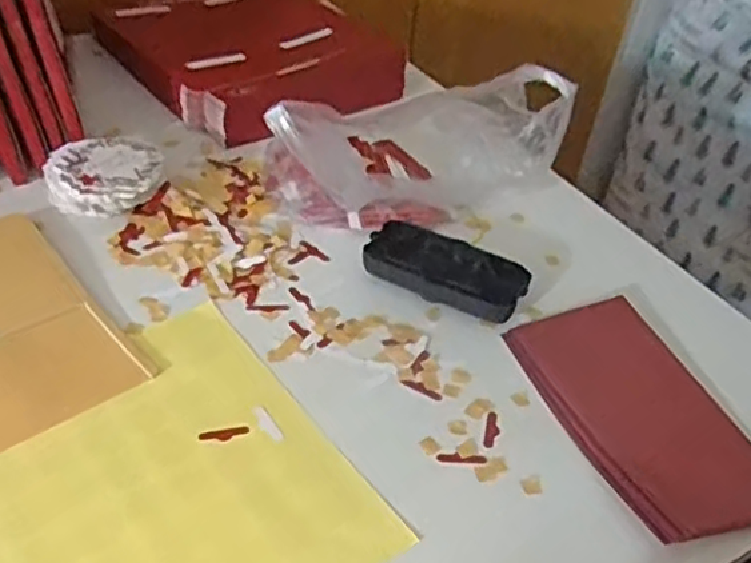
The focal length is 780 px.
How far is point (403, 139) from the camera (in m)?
0.536
